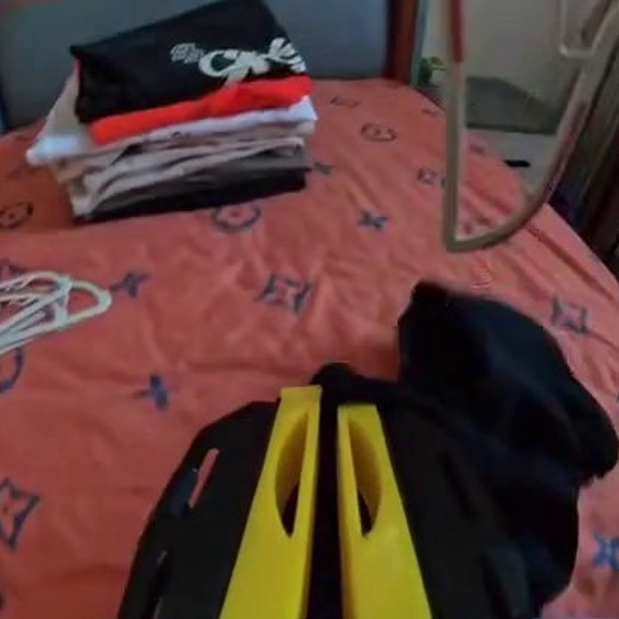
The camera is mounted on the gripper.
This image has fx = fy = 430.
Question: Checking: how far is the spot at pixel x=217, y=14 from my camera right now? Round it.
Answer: ~0.55 metres

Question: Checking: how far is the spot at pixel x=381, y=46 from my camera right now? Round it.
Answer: ~0.96 metres

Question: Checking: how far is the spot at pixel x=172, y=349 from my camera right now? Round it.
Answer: ~0.41 metres

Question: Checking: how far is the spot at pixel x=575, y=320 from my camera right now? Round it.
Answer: ~0.47 metres

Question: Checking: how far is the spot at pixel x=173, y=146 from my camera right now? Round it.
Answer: ~0.52 metres

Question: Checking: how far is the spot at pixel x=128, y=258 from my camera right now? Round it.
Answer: ~0.50 metres

